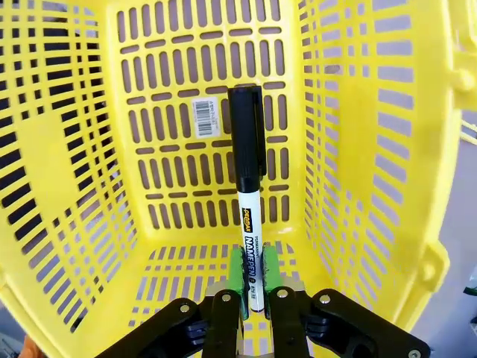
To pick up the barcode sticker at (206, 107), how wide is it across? 0.024 m
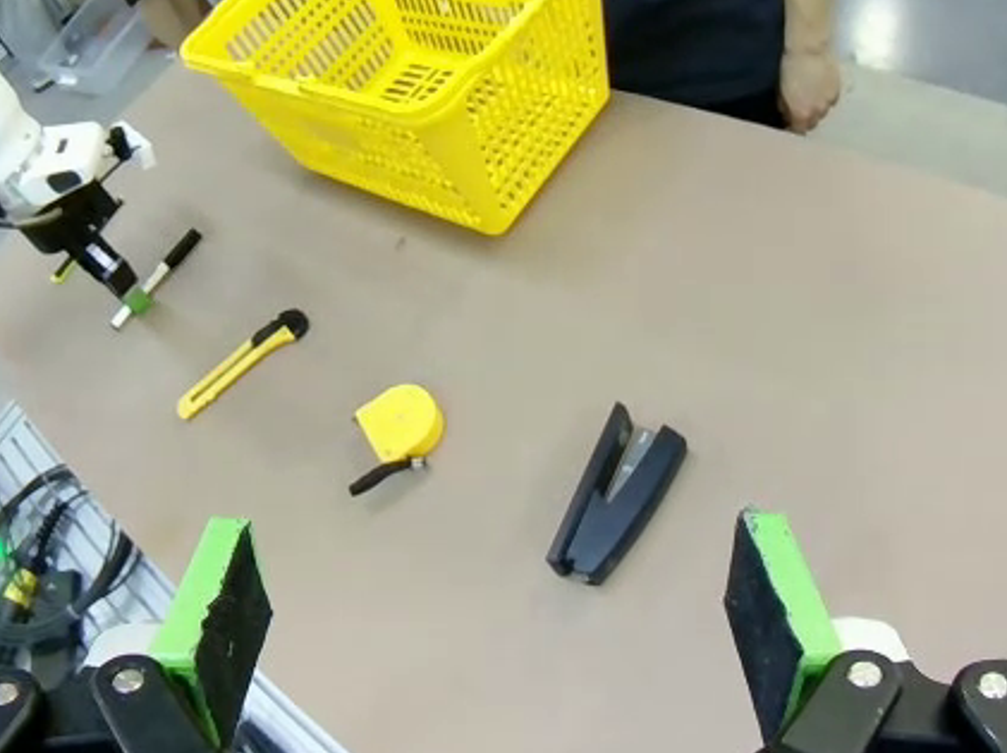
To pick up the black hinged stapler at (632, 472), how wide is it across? 0.050 m
